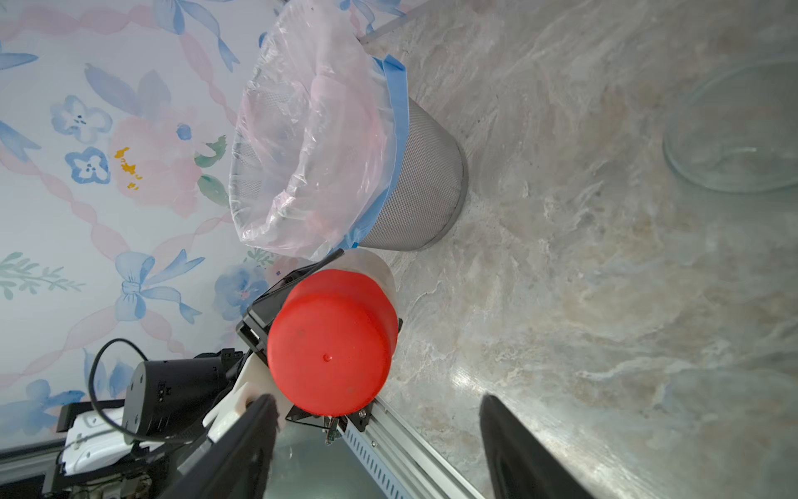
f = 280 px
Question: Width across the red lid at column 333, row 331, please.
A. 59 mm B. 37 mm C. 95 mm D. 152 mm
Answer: A.

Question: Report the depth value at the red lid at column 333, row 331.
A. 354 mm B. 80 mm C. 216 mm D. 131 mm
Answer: D.

